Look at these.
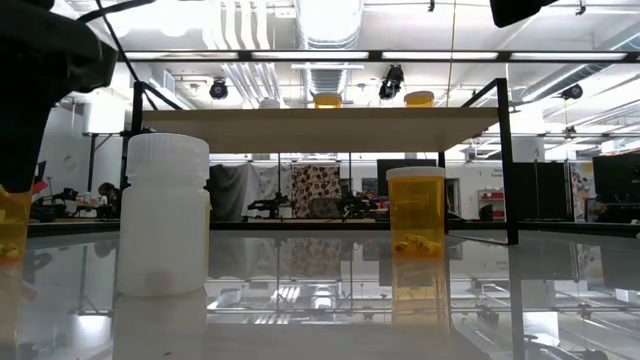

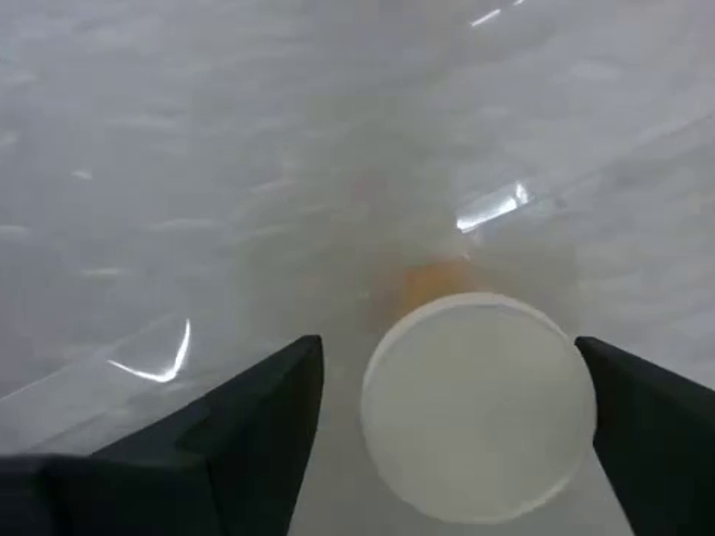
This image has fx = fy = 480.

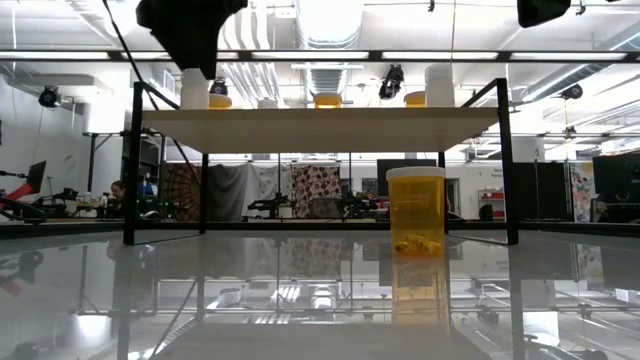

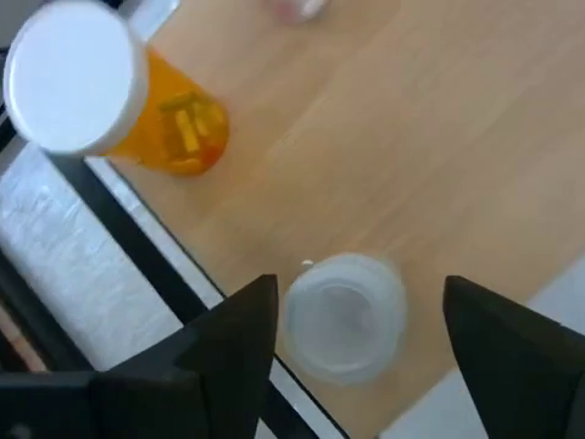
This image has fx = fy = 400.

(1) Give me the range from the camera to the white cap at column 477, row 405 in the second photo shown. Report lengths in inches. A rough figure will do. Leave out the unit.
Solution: 4
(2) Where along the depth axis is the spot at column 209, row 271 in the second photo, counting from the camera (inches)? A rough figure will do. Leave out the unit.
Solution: 6
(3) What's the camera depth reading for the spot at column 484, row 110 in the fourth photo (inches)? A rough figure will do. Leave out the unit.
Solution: 6
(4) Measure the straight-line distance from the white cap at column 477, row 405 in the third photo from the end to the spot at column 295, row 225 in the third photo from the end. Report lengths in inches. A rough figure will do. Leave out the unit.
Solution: 4
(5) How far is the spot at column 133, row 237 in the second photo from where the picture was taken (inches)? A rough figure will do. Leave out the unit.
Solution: 6
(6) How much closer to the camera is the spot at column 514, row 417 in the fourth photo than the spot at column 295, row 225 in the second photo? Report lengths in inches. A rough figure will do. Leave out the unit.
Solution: 3
